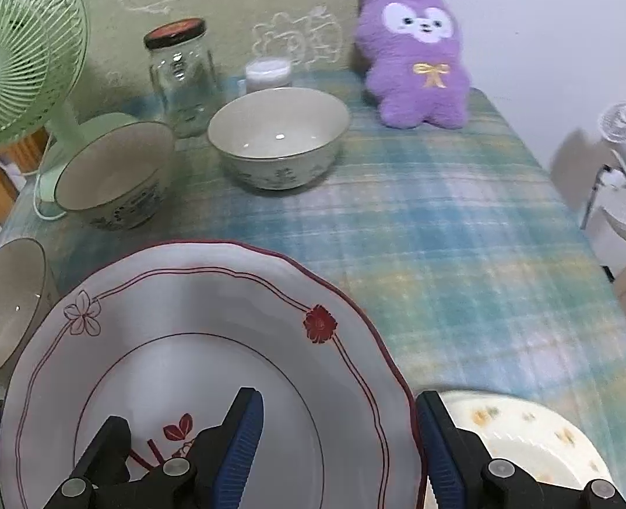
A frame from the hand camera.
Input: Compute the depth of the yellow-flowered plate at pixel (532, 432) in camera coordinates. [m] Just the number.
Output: 0.154
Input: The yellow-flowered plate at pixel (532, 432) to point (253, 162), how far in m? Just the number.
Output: 0.265
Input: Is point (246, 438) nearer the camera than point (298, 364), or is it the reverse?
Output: point (246, 438)
